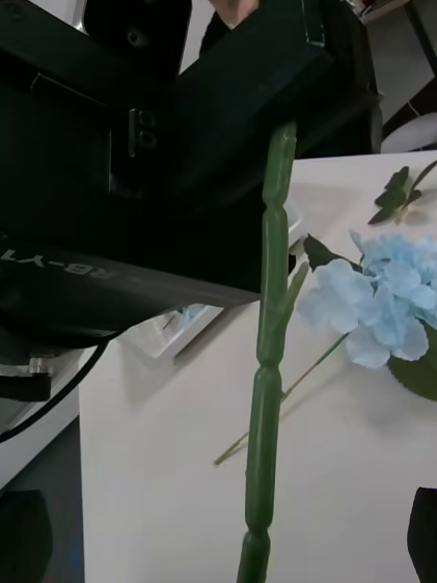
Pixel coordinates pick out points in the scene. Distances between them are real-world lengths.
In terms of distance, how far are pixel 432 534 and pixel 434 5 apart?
8.960ft

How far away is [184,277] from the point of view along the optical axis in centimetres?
11.7

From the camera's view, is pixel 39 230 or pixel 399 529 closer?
pixel 39 230

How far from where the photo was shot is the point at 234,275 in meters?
0.128

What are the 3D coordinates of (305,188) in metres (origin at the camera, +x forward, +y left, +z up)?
(0.828, -0.176, 0.209)

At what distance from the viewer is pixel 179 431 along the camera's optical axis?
53.3 cm

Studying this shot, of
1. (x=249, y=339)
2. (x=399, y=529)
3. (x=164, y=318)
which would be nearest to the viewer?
(x=399, y=529)

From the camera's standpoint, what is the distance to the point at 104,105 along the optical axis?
12.5 cm

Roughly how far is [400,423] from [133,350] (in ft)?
1.356

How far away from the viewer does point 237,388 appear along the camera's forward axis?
51.6 cm

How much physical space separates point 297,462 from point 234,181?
0.331 metres

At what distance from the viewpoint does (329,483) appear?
0.342 metres

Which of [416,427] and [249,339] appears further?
[249,339]

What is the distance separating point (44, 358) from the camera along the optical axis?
165 millimetres

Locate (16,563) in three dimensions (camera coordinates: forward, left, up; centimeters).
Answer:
(8.2, 4.2, -5.6)

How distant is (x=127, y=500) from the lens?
502 millimetres

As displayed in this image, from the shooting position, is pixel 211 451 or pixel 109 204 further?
pixel 211 451

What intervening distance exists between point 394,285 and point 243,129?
0.904 ft

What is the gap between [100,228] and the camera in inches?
4.16

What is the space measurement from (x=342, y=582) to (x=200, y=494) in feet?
0.595

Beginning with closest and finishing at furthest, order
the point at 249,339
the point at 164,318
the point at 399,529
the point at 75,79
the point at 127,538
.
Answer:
the point at 75,79 < the point at 399,529 < the point at 127,538 < the point at 249,339 < the point at 164,318

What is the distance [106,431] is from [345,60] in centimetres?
66.6

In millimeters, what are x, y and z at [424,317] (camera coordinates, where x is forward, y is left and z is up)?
(337, -171, -22)
